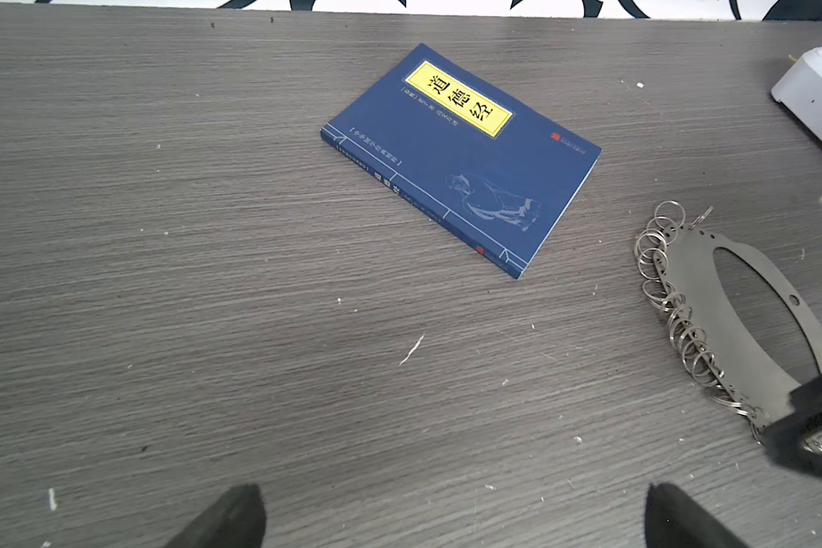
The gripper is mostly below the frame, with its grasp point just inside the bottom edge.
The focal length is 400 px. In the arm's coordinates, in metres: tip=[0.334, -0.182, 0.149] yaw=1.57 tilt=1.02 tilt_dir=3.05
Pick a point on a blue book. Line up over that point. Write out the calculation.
Blue book: pixel (488, 167)
Spot straight below the gripper: (406, 528)
Gap right in the picture ≈ 0.052 m
Gap up in the picture ≈ 0.228 m
Picture right, in the arm's axes = (cos(yaw), sin(yaw)) = (cos(1.57), sin(1.57)) = (0.001, 1.000)
Picture up, in the arm's axes = (-sin(yaw), cos(yaw)) = (-1.000, 0.001)
Move = gap right × picture right + gap up × picture up = 0.052 × (0.001, 1.000) + 0.228 × (-1.000, 0.001) = (-0.228, 0.052) m
Target = tip + move = (0.334, -0.182) + (-0.228, 0.052) = (0.106, -0.130) m
Length of the move = √((-0.228)² + 0.052²) = 0.234 m
Lined up before moving (within 0.02 m)? 0.234 ≥ 0.02, so no
